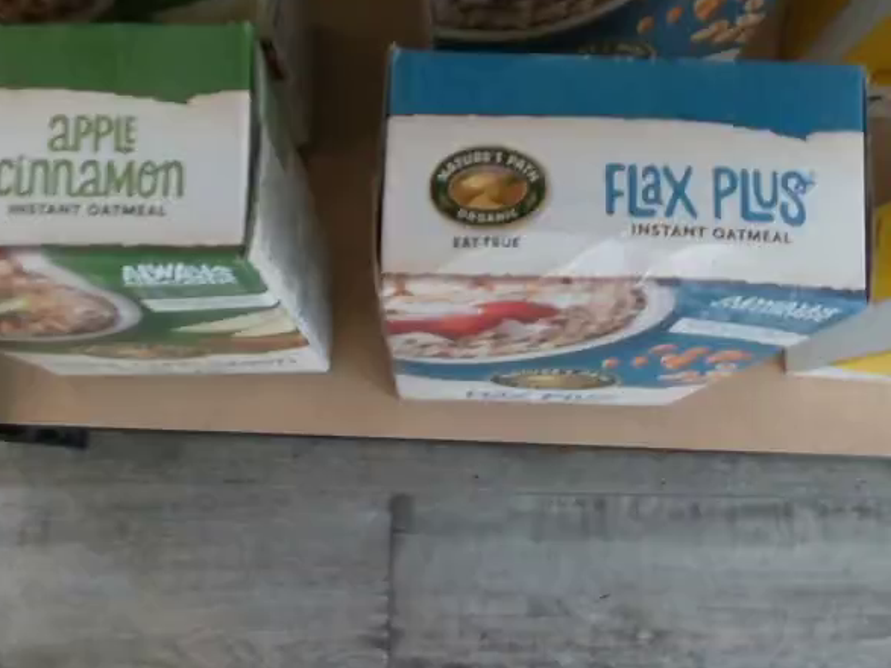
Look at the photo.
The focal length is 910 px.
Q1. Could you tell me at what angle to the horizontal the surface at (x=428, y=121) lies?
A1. About 8 degrees.

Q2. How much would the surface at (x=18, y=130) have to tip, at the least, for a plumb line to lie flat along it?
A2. About 84 degrees.

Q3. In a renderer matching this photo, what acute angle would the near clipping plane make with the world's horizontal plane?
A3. About 6 degrees.

